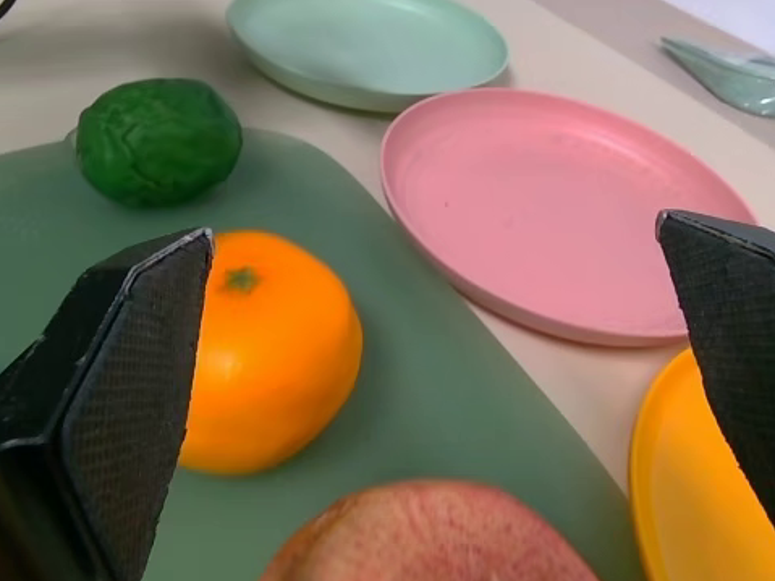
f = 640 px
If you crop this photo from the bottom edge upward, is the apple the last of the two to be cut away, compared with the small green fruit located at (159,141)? No.
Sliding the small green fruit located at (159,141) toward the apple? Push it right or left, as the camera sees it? Right.
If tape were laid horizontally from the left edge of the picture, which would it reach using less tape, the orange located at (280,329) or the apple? The orange.
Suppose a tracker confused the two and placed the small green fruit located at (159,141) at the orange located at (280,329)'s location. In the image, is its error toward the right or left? Right.
